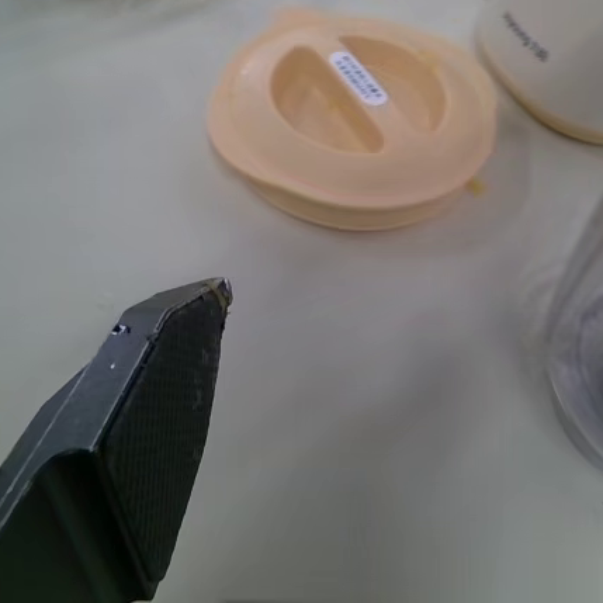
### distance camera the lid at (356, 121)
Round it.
10 in

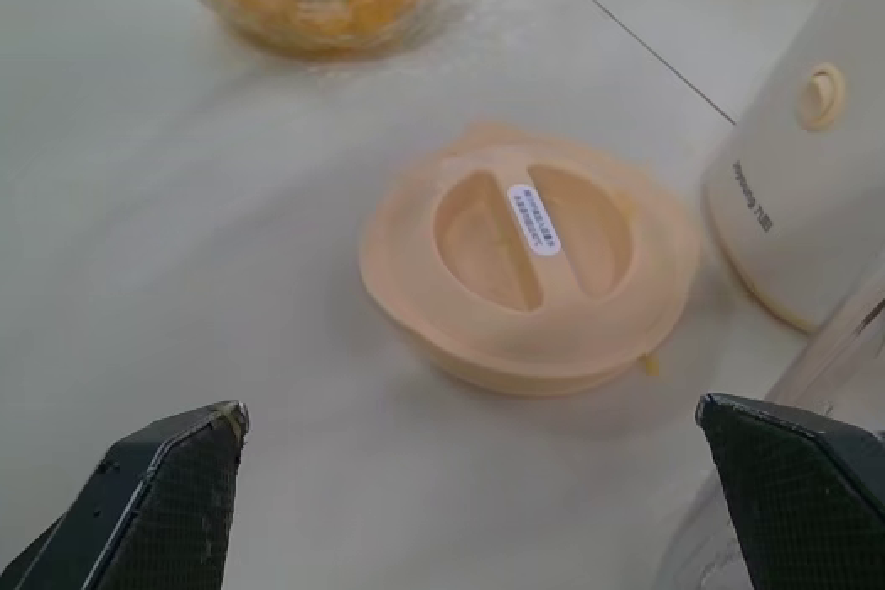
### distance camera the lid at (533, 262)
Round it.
10 in

